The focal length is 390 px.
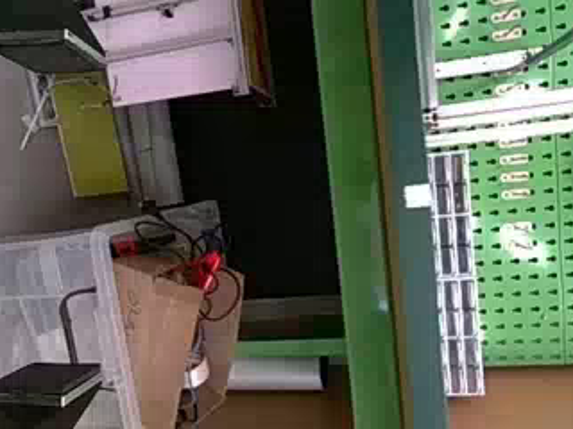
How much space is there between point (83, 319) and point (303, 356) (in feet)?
2.25

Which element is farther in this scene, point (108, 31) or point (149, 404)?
point (108, 31)

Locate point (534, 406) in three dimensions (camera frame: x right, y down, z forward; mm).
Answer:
(661, 513, 1001)

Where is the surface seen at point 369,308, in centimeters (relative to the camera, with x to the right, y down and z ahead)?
(10.2, 11.5, 47.0)

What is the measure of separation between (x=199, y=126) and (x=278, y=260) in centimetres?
51.7

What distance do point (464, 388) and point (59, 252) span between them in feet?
3.39

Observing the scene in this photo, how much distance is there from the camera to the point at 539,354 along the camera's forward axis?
1.14 metres

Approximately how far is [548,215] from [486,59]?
48.0cm

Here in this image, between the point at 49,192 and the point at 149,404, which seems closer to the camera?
the point at 149,404

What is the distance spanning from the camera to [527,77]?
1067 mm

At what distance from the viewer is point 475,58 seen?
1056mm

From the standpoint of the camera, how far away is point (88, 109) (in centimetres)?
107.3

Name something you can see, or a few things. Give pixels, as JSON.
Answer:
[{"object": "clear plastic bin", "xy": [102, 329]}]

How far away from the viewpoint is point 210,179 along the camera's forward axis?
1302 millimetres

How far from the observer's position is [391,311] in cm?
46.5

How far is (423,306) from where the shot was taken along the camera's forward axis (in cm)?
32.9

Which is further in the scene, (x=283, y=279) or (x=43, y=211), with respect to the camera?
(x=283, y=279)

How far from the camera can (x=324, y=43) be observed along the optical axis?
452 mm
